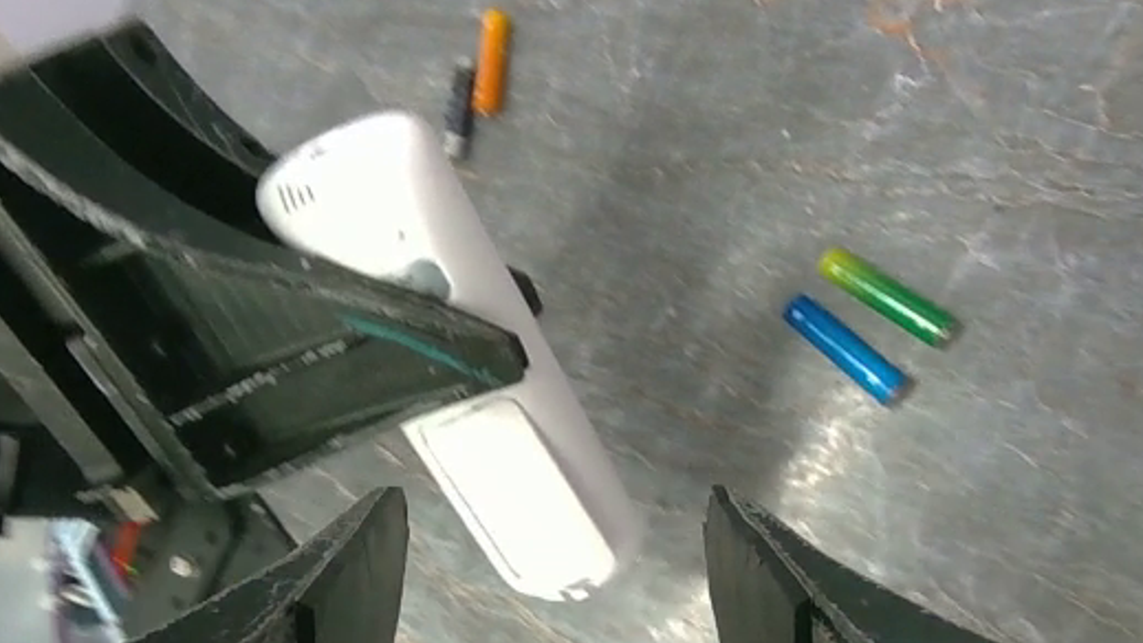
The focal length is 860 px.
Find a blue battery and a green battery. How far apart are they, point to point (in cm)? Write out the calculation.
Blue battery: pixel (848, 353), depth ≈ 25.6 cm
Green battery: pixel (848, 271), depth ≈ 25.9 cm
Gap across the image ≈ 2.5 cm
Depth gap = 25.9 - 25.6 = 0.3 cm
Distance = √(gap across the image² + depth gap²) = √(2.5² + 0.3²) = 2.5 cm
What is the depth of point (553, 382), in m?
0.22
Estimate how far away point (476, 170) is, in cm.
36.1
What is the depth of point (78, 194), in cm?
16.6
